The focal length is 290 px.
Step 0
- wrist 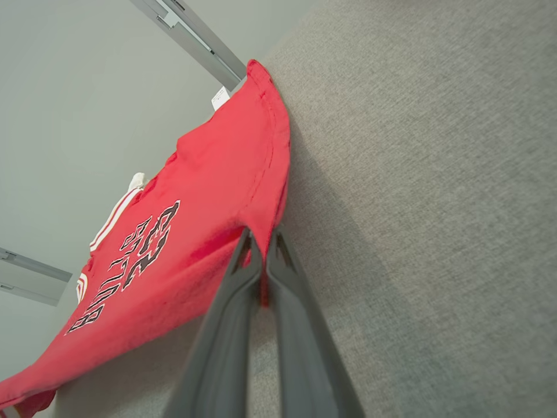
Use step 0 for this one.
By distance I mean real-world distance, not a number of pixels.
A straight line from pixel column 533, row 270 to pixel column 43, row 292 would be 1327 millimeters long.
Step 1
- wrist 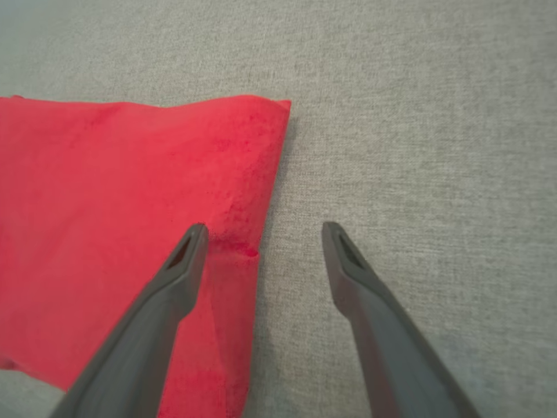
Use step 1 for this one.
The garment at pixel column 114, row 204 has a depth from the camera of 137 millimeters.
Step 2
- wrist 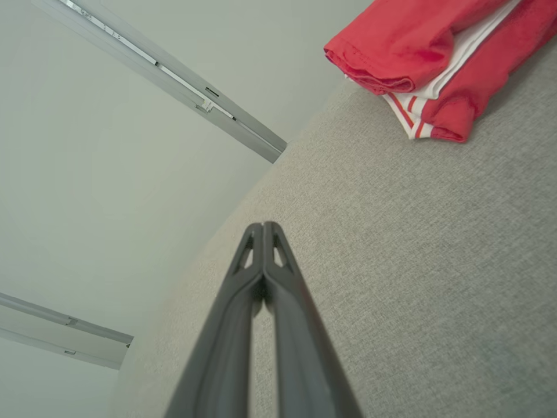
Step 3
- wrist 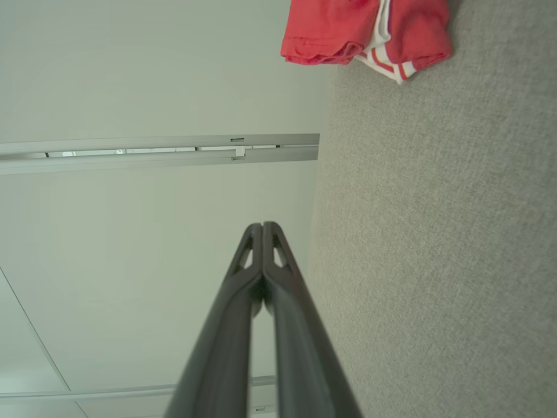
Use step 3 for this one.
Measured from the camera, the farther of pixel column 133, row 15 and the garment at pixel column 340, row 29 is pixel column 133, row 15.
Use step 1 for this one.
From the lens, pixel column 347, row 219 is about 128 millimeters away.
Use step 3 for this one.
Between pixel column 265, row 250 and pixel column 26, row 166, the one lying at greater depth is pixel column 26, row 166.
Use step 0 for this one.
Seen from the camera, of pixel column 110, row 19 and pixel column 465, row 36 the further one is pixel column 110, row 19.
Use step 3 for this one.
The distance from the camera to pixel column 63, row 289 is 822 millimeters.
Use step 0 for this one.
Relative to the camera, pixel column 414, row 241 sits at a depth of 137 millimeters.
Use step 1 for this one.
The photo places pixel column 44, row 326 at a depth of 133 millimeters.
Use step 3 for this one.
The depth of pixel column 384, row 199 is 244 millimeters.
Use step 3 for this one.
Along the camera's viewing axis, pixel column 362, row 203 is 282 millimeters out.
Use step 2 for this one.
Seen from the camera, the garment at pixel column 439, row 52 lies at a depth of 192 millimeters.
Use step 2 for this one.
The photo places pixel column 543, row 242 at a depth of 146 millimeters.
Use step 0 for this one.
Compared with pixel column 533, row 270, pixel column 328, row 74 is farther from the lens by 130 millimeters.
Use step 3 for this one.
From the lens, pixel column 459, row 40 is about 161 millimeters away.
